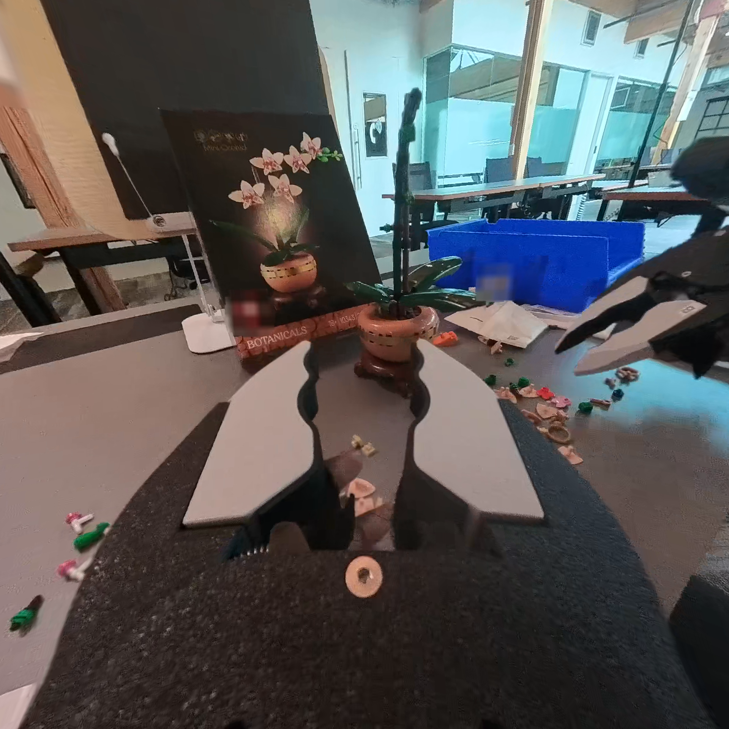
The distance between the lens and the grey table seen at (98, 414) is 12.2 inches.
The tan brick-built flower pot seen at (396, 335) appears at a camera distance of 10.9 inches.
The distance from the camera to the tall dark stem seen at (402, 197) is 9.4 inches.
The distance separating the surface at (200, 286) and the grey table seen at (98, 414) is roughly 9.0 inches.
In this photo, of the surface at (543, 211) and the dark picture box seen at (276, 221), the one closer to the camera is the dark picture box seen at (276, 221).
